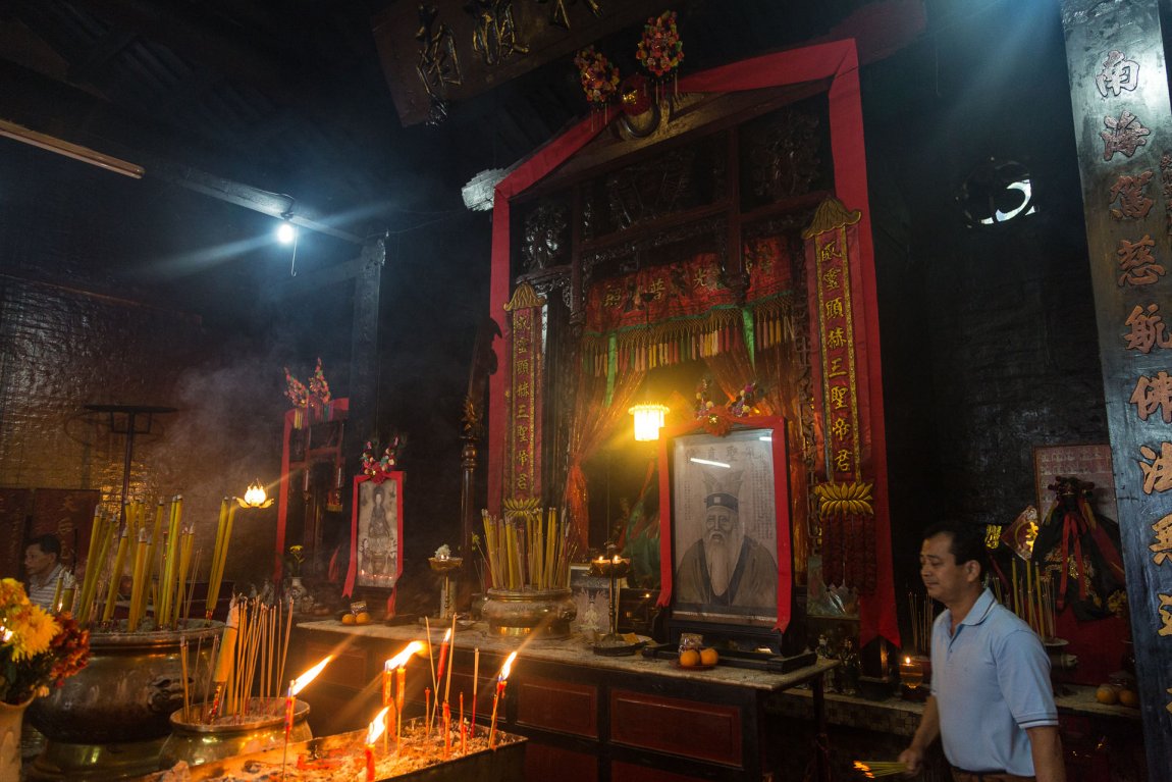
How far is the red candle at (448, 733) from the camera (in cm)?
213.9
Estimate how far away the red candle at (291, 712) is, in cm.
188.6
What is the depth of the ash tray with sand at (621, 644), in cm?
370.3
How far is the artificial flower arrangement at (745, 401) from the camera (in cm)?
376.8
